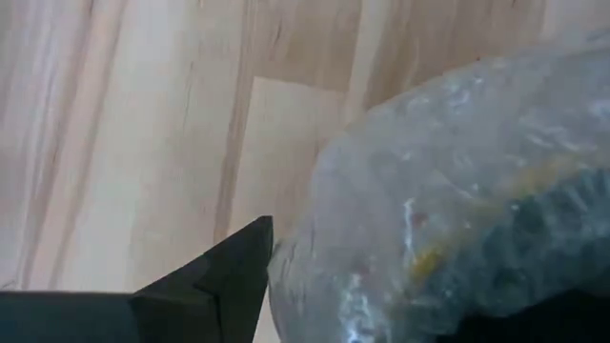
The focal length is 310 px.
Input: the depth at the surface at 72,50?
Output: Approximately 126 mm
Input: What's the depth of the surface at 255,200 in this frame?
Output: Approximately 134 mm
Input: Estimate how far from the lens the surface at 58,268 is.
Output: Approximately 128 mm
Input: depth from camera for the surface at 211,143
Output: Approximately 132 mm
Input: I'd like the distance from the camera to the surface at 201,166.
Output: Approximately 132 mm
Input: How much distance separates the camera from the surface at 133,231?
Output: Approximately 130 mm
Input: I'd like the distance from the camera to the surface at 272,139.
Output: Approximately 134 mm
